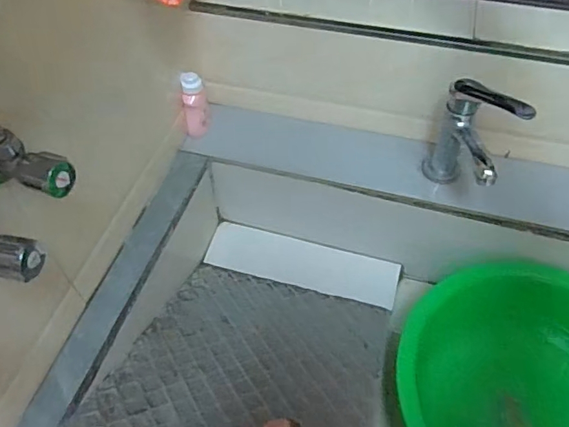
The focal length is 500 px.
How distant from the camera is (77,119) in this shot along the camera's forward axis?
1.760 feet

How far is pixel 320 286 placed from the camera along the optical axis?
2.876 feet

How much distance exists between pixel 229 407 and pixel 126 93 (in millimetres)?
409

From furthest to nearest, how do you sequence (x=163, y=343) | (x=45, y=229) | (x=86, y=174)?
(x=163, y=343) > (x=86, y=174) > (x=45, y=229)

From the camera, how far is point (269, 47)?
0.74 metres

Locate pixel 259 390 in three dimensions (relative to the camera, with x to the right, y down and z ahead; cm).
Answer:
(-3.3, 22.8, 65.2)

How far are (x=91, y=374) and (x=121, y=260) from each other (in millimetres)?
154

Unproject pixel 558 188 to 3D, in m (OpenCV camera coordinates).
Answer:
(0.482, -0.045, 0.883)

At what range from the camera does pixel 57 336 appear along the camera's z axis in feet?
1.95

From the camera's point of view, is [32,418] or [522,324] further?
[522,324]

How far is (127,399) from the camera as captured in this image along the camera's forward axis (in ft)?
2.00

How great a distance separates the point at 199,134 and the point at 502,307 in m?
0.54

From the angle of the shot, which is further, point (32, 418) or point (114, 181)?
point (114, 181)

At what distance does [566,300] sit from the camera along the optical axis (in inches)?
28.35

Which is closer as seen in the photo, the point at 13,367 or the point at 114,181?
the point at 13,367

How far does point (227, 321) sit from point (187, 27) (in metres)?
0.44

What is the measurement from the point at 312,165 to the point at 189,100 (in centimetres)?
25.4

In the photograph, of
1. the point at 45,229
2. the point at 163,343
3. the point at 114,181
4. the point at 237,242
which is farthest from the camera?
the point at 237,242

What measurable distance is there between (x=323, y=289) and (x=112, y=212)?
38.8 centimetres

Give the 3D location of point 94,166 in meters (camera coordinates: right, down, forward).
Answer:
(-0.222, -0.055, 0.585)

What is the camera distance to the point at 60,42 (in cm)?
48.5

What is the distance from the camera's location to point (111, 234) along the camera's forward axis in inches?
25.99

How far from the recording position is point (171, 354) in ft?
2.25
